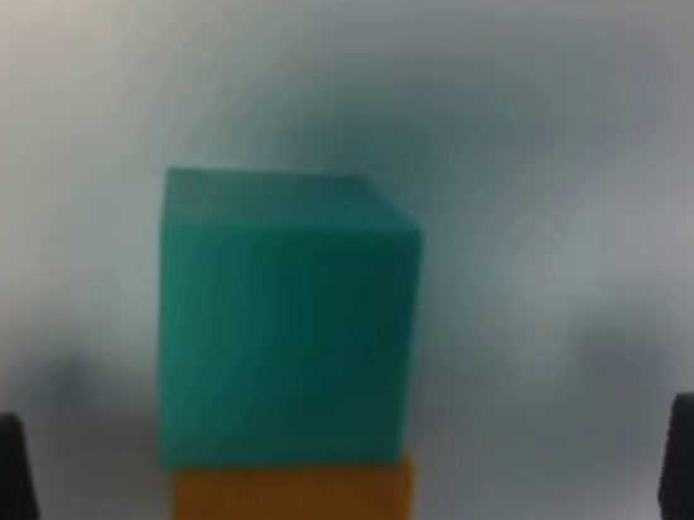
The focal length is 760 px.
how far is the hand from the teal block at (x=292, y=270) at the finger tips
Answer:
3.0 centimetres
